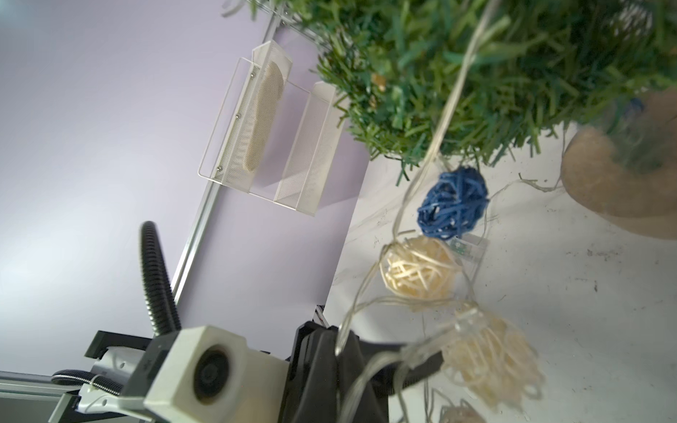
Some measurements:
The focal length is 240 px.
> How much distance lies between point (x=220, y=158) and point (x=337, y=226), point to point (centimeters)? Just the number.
37.6
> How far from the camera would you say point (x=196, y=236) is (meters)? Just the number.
0.629
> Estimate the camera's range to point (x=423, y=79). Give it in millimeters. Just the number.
79
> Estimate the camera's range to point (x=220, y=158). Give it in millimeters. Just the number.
633
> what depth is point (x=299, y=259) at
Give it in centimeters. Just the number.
72.9
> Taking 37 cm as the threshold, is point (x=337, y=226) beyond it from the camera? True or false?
True.
